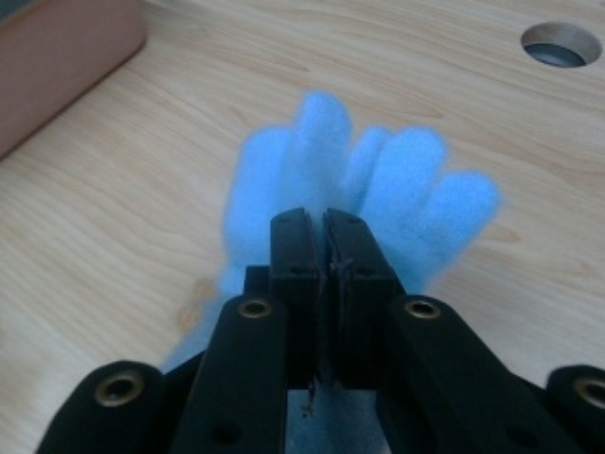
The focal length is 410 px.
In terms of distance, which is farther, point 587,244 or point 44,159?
point 44,159

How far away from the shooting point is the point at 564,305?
0.200 meters

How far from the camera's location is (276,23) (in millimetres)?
327

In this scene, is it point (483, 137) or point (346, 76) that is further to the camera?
point (346, 76)

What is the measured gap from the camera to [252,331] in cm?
6.5

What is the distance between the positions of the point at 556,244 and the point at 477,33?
177 mm

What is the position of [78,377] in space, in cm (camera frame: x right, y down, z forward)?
(-10.8, 7.2, 19.0)

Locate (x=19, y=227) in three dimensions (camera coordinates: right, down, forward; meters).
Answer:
(-0.170, 0.001, 0.235)

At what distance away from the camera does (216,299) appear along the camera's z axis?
207mm

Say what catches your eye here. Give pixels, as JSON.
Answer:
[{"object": "fluffy light-blue glove", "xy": [365, 190]}]

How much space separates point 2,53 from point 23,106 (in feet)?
0.122

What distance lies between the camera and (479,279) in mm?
209

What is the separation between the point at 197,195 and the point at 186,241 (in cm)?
3.1

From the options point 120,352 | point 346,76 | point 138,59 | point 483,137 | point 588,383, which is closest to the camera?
point 588,383

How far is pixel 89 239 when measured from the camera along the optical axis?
0.229 metres

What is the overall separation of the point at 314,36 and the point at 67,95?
18.8 cm

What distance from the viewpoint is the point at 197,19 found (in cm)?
33.5

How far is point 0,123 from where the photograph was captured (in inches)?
9.83
